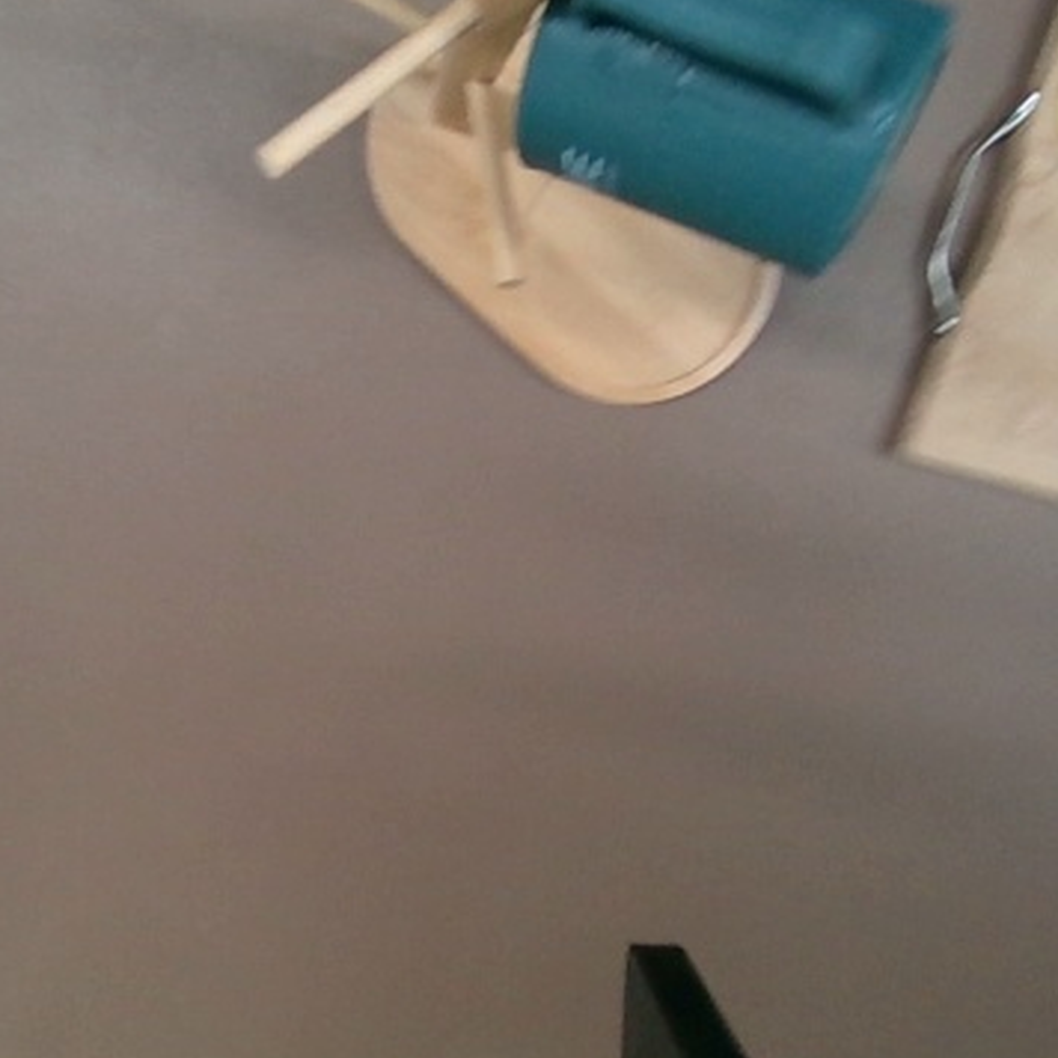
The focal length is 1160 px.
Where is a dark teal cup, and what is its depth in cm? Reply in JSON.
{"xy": [729, 84], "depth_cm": 29.8}
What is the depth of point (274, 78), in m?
0.553
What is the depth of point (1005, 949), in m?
0.658
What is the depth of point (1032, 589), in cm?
60.7
